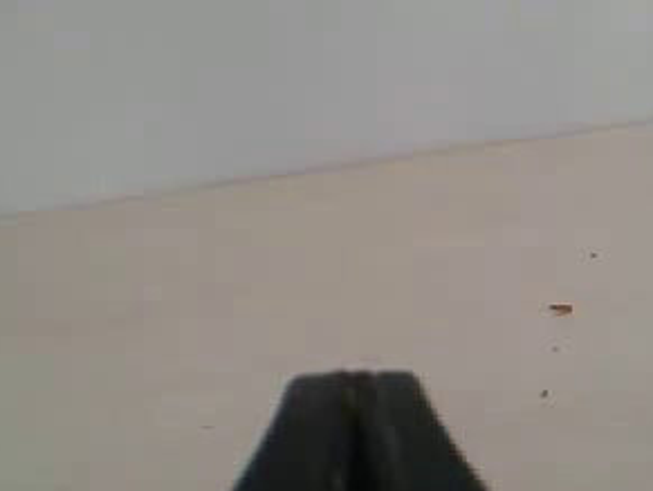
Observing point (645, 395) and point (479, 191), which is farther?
point (479, 191)

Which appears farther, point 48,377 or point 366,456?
point 48,377

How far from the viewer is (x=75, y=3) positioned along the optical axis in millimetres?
622

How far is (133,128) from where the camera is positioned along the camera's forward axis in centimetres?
66.9

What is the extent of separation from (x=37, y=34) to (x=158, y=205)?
128 mm

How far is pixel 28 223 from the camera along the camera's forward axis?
2.242ft

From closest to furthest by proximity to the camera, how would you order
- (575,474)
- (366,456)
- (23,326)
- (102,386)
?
(366,456) < (575,474) < (102,386) < (23,326)

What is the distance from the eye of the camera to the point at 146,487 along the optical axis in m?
0.457

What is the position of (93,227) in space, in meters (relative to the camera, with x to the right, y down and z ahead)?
(-0.141, -0.011, 0.668)

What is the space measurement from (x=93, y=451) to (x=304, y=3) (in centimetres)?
29.2

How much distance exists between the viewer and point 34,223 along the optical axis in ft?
2.239

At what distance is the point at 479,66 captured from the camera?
26.70 inches

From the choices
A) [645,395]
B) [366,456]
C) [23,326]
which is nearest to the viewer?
[366,456]

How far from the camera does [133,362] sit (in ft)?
1.765

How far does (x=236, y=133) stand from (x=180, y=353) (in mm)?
187

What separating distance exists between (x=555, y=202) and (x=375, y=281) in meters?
0.128

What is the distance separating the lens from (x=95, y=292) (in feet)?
1.969

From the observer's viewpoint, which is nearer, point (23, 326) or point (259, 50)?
point (23, 326)

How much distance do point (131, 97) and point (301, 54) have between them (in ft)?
0.346

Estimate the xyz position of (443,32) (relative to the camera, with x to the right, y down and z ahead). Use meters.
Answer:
(0.071, -0.130, 0.663)

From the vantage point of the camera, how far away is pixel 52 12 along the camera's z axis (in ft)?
2.042

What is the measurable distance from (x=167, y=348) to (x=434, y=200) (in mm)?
195

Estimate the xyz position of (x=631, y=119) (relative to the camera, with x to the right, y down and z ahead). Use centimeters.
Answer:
(19.9, -8.2, 71.5)
